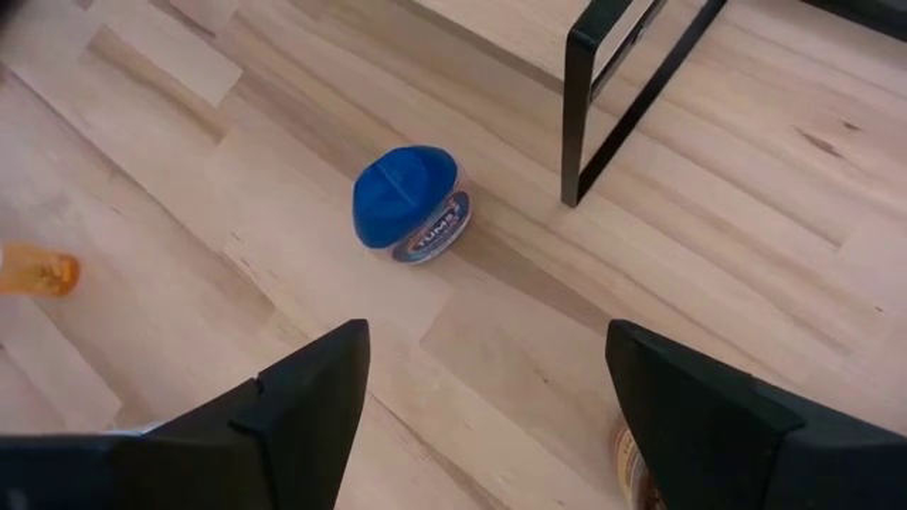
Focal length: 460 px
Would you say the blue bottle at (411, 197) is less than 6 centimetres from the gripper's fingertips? No
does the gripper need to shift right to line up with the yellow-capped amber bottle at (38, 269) No
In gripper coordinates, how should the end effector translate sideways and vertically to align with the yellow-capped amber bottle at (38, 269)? 13.6 inches left, 3.3 inches down
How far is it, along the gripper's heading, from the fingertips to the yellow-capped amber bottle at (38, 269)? Approximately 9.7 inches
